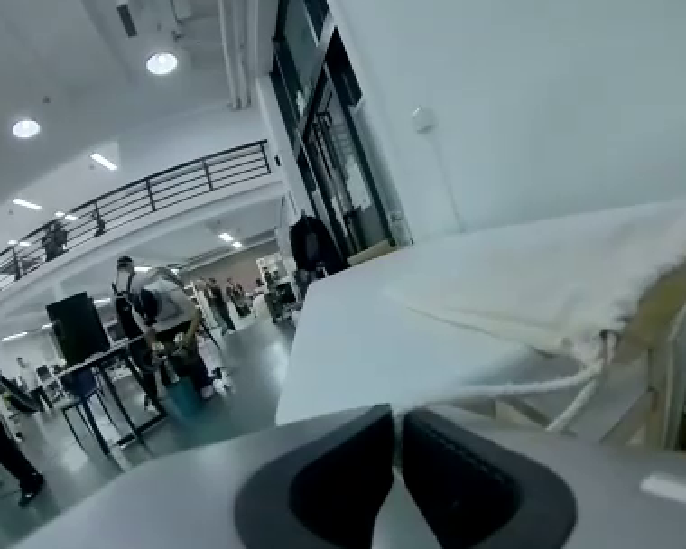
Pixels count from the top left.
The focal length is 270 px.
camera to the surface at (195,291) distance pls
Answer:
25.3 ft
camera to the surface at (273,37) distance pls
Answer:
13.1 ft
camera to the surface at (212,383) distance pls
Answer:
8.5 ft
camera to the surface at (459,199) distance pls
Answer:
3.2 ft
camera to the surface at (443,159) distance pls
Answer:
3.3 ft
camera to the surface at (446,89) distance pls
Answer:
2.7 ft
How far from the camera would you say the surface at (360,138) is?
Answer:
7.9 ft
